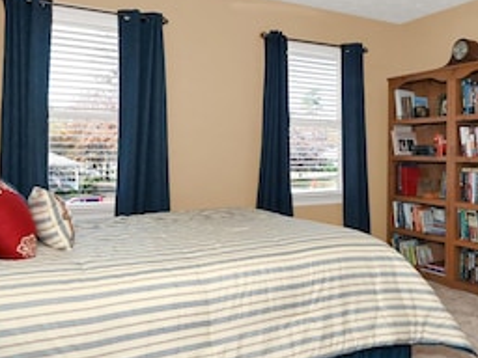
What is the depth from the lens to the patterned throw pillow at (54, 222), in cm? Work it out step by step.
Edges: (44, 187), (61, 250)
Actual span across the view: about 27.6 cm
Apparent span = sqrt((61 - 44)^2 + (250 - 187)^2) = 65 px
Focal length: about 500 px
Distance from the camera = focal length * actual span / apparent span = 500 * 27.6 / 65 = 212.3 cm
